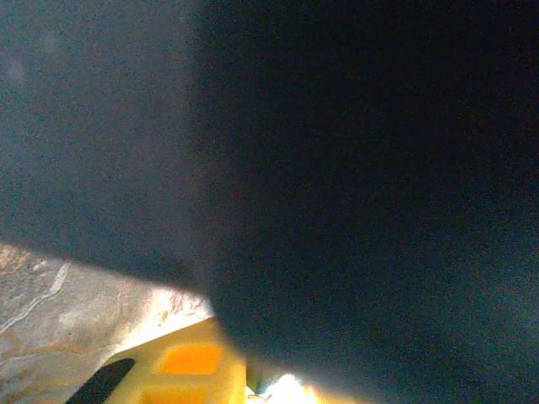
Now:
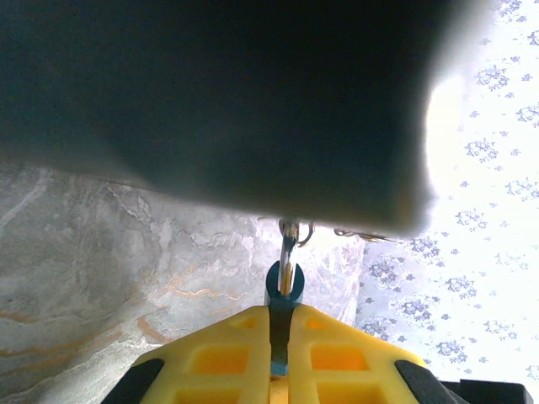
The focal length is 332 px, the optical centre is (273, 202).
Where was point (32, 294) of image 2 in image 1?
[86, 326]
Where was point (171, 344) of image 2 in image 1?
on the gripper
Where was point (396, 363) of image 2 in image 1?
on the gripper
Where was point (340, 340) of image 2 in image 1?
moved
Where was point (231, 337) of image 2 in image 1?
on the gripper
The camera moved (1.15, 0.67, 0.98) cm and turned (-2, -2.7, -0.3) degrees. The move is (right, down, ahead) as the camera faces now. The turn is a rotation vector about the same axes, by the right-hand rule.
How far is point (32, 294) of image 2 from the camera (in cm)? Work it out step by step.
In image 1: (86, 326)
Lens distortion: small
Corrected for the turn = (86, 326) rotated by (2, 2.7, 0.3) degrees = (108, 309)
Disparity in x = 108 - 32 = 76 px
Pixels from centre = 108 - 273 = -165 px
Depth = (focal length · move right - pixels from centre · move ahead) / disparity = (332 · 1.15 - (-165) · 0.98) / 76 = (381.8 - (-161.7)) / 76 = 543.5 / 76 = 7.2 cm
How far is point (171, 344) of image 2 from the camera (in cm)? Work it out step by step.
In image 1: it moves with the camera, so can't triangulate
Estimated depth ≈ 6.9 cm
